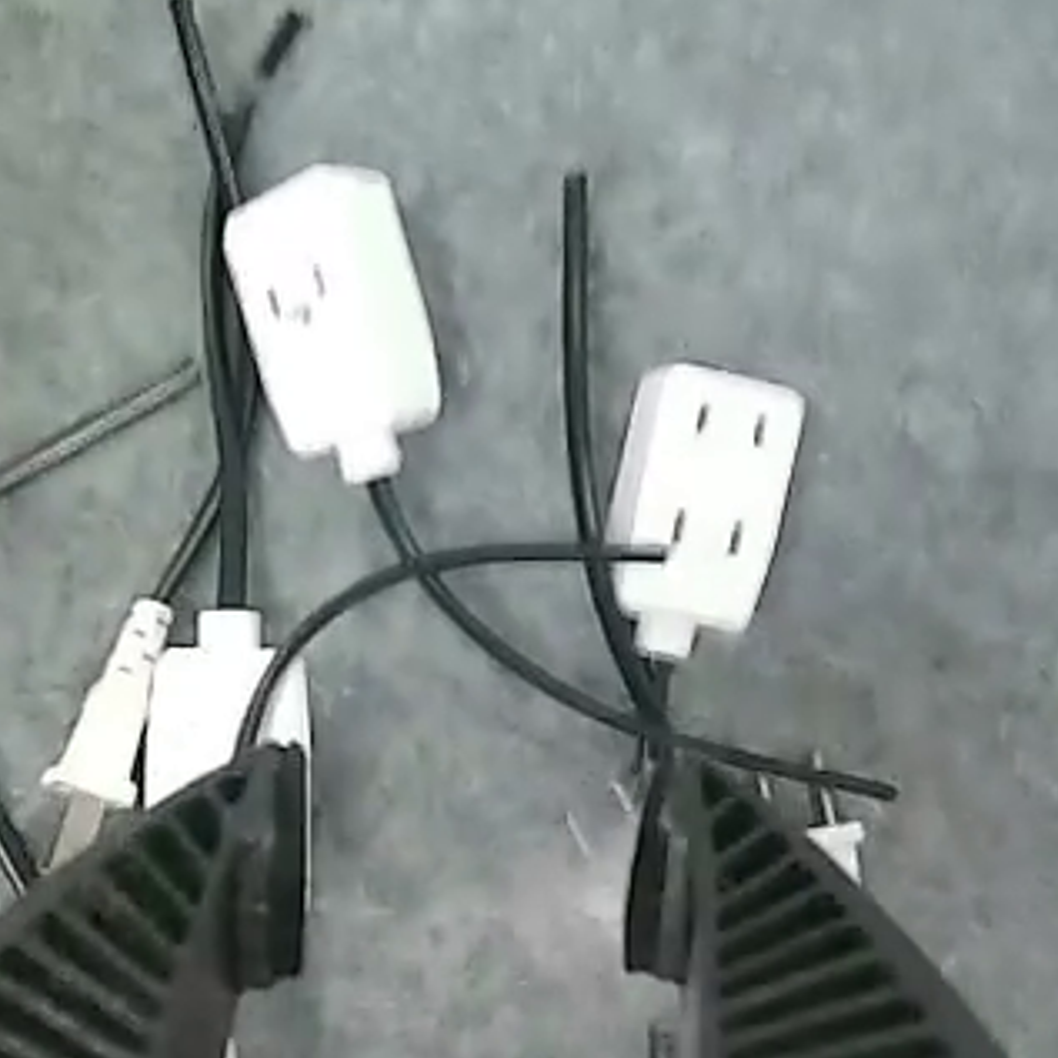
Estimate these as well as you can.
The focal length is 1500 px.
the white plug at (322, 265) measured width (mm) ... 34
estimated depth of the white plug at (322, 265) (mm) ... 281
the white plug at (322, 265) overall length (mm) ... 58
